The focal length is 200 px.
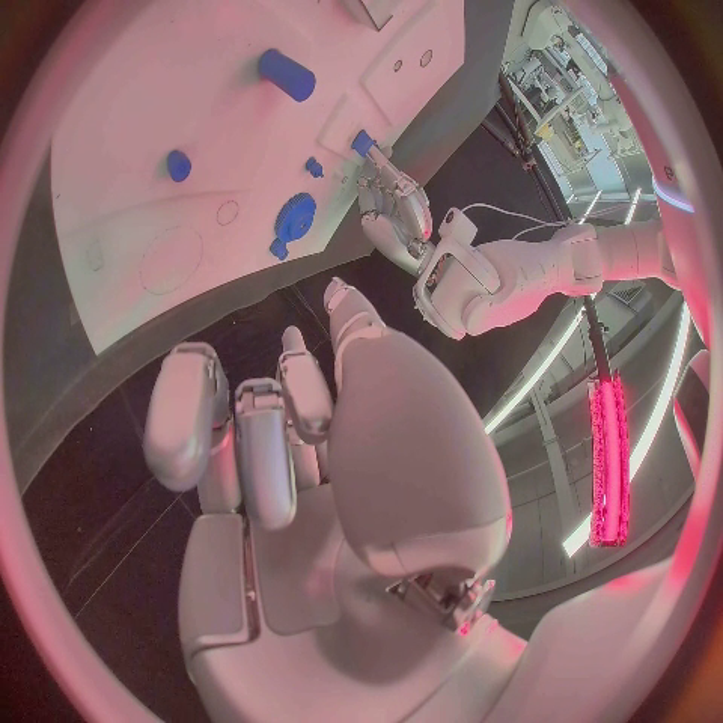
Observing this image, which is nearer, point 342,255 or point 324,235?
point 324,235

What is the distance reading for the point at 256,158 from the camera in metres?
0.127

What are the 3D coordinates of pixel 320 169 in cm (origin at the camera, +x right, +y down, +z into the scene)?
(-3.7, -16.8, 18.3)

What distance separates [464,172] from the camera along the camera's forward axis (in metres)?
0.507

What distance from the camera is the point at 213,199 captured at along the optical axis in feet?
0.412

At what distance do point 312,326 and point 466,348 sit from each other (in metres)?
0.731

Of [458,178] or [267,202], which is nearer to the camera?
[267,202]

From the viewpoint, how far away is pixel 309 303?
0.983 metres

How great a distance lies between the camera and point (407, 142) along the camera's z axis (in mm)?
281

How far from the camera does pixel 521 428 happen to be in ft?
6.989

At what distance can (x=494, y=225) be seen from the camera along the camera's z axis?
0.560 metres

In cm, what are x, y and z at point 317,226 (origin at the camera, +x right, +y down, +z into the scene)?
(-6.3, -18.2, 31.3)

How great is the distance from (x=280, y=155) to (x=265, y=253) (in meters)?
0.127

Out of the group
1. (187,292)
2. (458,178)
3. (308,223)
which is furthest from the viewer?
(458,178)

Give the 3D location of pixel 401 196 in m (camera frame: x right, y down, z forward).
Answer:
(0.057, -0.159, 0.211)

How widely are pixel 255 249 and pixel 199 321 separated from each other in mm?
112

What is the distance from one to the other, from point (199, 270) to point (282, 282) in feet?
0.688

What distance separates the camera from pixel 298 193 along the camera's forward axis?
212 mm

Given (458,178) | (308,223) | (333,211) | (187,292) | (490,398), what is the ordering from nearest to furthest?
(187,292), (308,223), (333,211), (458,178), (490,398)

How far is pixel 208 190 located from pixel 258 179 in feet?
0.175

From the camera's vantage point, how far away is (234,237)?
0.181m

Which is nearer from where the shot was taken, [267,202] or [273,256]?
[267,202]

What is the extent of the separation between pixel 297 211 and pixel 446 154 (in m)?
0.547
